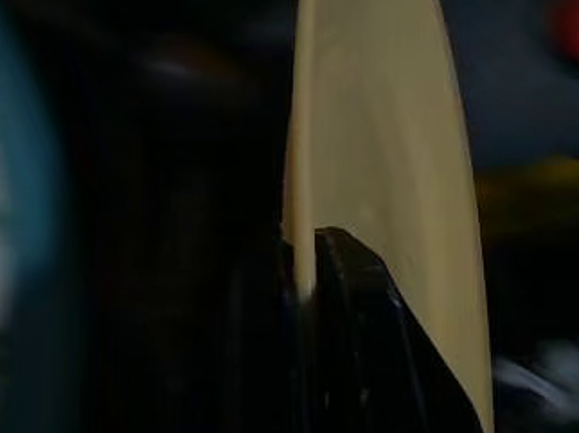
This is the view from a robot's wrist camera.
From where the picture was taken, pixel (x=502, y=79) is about 29 centimeters away.
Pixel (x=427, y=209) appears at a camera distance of 24 centimeters.
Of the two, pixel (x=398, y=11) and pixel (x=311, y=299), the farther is pixel (x=398, y=11).
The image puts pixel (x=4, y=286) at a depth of 14 centimeters.
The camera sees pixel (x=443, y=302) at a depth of 24 centimeters.
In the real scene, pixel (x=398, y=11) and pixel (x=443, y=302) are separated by 9 centimeters, point to point.
